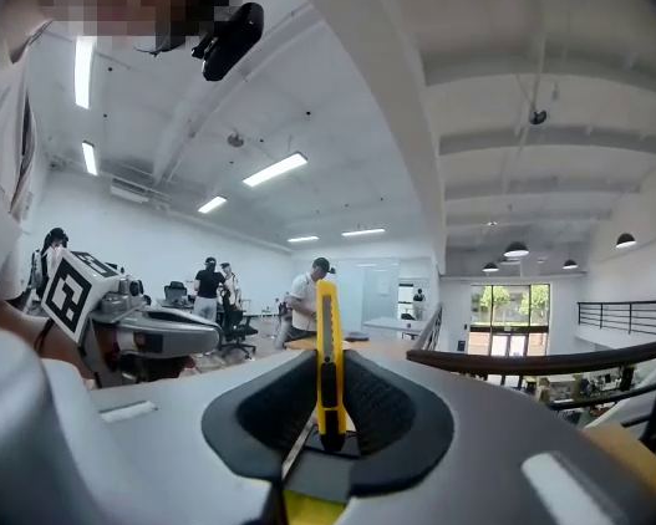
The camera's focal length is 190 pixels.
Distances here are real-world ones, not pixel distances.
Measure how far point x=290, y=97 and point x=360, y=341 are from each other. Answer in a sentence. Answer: In the real scene, point x=290, y=97 and point x=360, y=341 are separated by 320 centimetres, point to point.
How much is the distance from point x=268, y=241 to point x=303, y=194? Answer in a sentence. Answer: Point x=303, y=194 lies at a distance from point x=268, y=241 of about 248 centimetres.
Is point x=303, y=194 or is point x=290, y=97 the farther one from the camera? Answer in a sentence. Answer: For point x=303, y=194 versus point x=290, y=97, the deeper object is point x=303, y=194.
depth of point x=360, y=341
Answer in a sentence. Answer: Along the camera's viewing axis, point x=360, y=341 is 196 centimetres out.
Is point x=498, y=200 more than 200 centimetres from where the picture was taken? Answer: yes
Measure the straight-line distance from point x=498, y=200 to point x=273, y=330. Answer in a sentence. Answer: A string stretched from point x=498, y=200 to point x=273, y=330 would measure 682 centimetres.
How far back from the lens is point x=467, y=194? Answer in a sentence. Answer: From the lens, point x=467, y=194 is about 359 centimetres away.
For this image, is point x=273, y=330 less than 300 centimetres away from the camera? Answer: no
